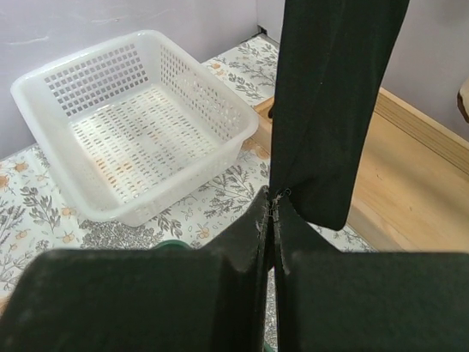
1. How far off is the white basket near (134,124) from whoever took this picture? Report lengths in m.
0.618
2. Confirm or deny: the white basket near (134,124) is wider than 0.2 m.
yes
